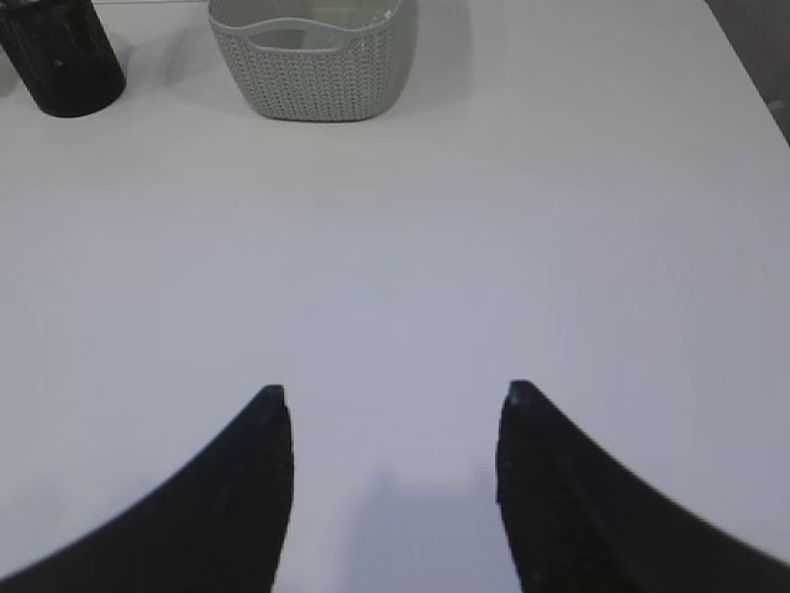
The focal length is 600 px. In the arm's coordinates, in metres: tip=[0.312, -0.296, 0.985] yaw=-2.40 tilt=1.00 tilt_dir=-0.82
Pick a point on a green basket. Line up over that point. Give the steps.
Green basket: pixel (310, 74)
Where the gripper would land: (392, 561)
Error right in the image ≈ -0.059 m
Error up in the image ≈ 0.341 m
Image right, in the arm's axes = (cos(yaw), sin(yaw)) = (cos(-2.40), sin(-2.40)) = (-0.737, -0.675)
Image up, in the arm's axes = (-sin(yaw), cos(yaw)) = (0.675, -0.737)
Move = error right × image right + error up × image up = -0.059 × (-0.737, -0.675) + 0.341 × (0.675, -0.737) = (0.274, -0.211) m
Target = tip + move = (0.312, -0.296) + (0.274, -0.211) = (0.586, -0.507) m
Length of the move = √(0.274² + (-0.211)²) = 0.346 m
Lined up to begin with (within 0.02 m)? 0.346 ≥ 0.02, so no
